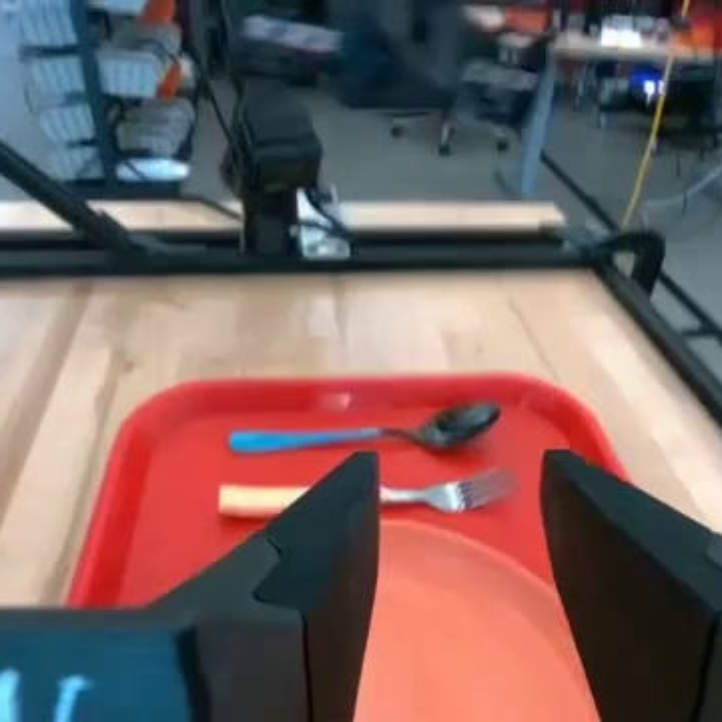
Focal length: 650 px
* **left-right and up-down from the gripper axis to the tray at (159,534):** 16.1 centimeters left, 18.9 centimeters down
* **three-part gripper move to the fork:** 10.5 centimeters left, 17.8 centimeters down, 27.0 centimeters forward
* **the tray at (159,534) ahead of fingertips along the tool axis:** 24.9 centimeters
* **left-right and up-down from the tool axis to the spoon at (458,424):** 3.5 centimeters right, 15.8 centimeters down
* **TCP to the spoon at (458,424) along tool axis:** 34.5 centimeters
